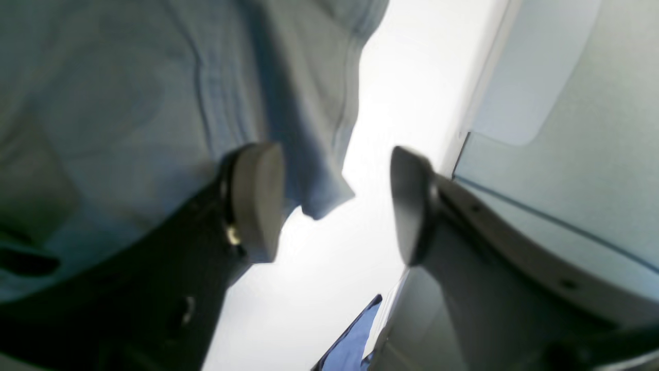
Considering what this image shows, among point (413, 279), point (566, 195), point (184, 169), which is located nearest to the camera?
point (184, 169)

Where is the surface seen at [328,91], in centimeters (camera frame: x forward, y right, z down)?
(18.1, 0.0, -6.0)

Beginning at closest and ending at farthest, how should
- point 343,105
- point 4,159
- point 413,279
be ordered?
1. point 4,159
2. point 343,105
3. point 413,279

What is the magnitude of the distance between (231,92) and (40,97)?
0.222 ft

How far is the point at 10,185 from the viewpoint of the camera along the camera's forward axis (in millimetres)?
98

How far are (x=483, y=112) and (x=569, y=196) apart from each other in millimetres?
192

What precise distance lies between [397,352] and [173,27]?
1.123 meters

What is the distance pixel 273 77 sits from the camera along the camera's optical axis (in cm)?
14.7

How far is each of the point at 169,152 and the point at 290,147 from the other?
2.55 inches

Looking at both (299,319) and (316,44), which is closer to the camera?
(316,44)

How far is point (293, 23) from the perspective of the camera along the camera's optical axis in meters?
0.143

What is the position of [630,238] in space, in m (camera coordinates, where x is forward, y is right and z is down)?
(0.416, 0.452, 0.079)

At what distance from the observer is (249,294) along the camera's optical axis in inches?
9.21

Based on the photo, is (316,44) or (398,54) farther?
(398,54)

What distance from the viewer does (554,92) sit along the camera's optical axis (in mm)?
414

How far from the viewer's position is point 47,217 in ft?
0.357

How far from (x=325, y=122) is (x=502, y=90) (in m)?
0.414

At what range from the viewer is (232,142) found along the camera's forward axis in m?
0.148

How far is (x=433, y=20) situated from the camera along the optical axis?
0.824 feet

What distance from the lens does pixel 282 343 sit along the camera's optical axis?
0.329 meters

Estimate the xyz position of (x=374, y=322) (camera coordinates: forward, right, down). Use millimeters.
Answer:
(664, 105, 321)

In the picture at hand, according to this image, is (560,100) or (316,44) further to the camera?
(560,100)
